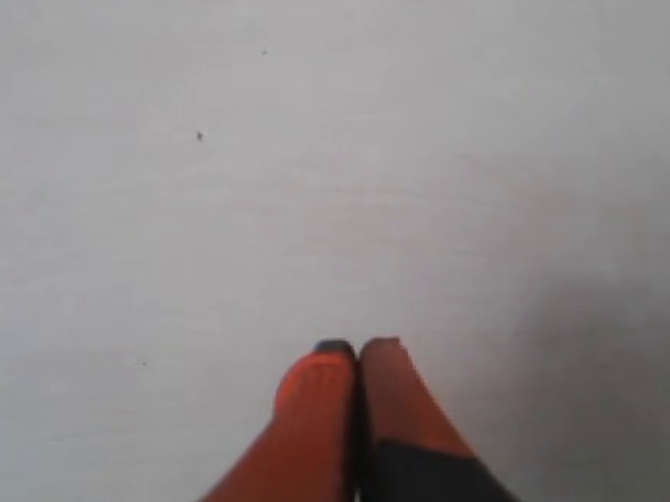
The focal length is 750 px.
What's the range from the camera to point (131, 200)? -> 8.5 in
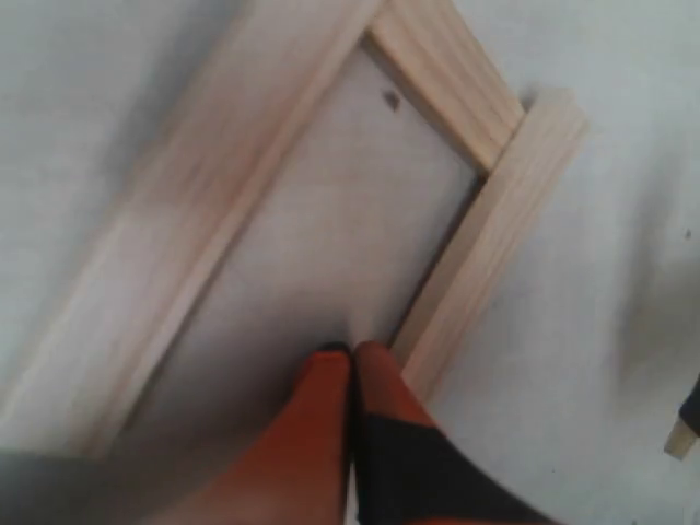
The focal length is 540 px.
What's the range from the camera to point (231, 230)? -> 3.7 in
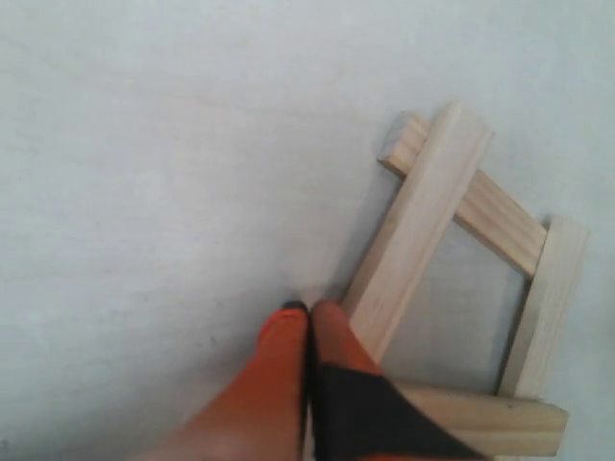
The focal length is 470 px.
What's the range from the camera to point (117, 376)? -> 4.2 in
